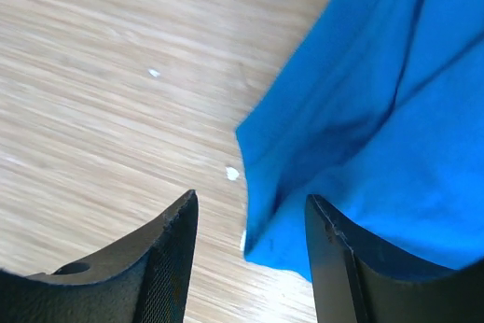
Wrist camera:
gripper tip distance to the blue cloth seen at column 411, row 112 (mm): 71
